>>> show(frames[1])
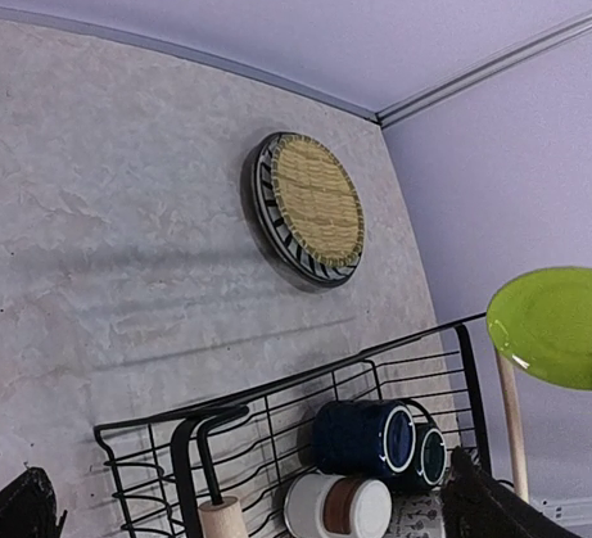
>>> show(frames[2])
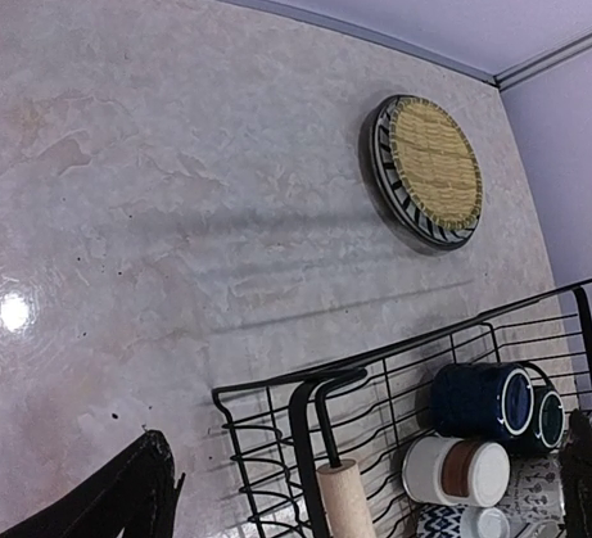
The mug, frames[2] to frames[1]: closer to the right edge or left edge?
Left edge
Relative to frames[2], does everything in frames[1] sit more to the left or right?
Left
